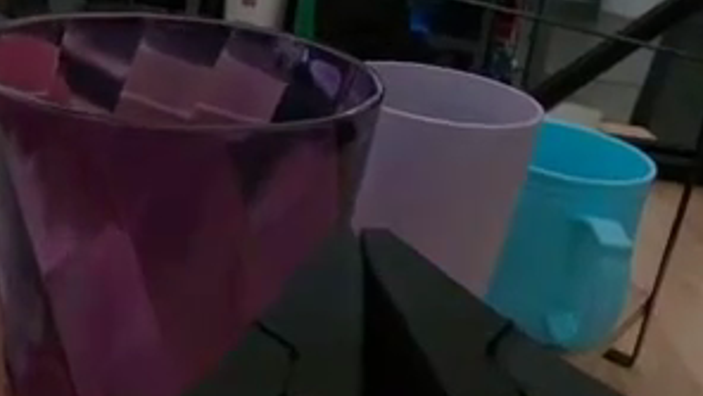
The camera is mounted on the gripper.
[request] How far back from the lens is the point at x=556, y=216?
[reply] Estimated at 34.4 cm.
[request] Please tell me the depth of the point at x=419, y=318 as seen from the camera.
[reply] 7.8 cm.
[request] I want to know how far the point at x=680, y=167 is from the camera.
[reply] Approximately 78.9 cm.
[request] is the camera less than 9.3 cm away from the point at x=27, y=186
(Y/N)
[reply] N.
